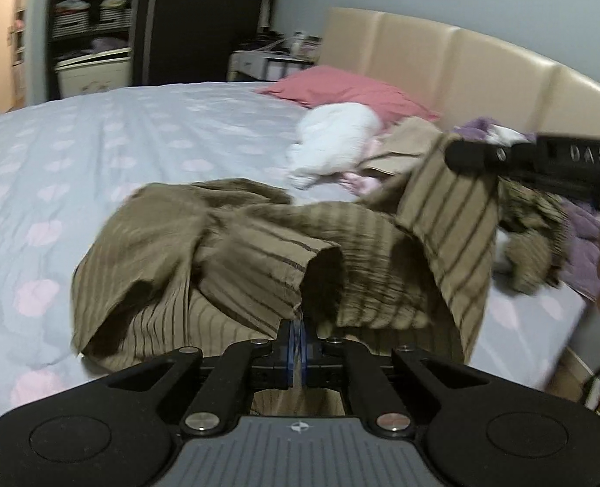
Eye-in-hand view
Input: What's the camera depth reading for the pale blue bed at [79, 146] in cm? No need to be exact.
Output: around 70 cm
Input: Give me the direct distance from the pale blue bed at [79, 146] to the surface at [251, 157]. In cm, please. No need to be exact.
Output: around 48 cm
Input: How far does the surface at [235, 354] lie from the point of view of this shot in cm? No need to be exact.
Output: around 9 cm
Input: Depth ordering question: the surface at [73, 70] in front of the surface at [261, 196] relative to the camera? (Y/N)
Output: N
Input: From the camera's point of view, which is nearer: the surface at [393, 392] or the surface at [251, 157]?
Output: the surface at [393, 392]
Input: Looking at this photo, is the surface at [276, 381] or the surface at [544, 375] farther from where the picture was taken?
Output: the surface at [544, 375]
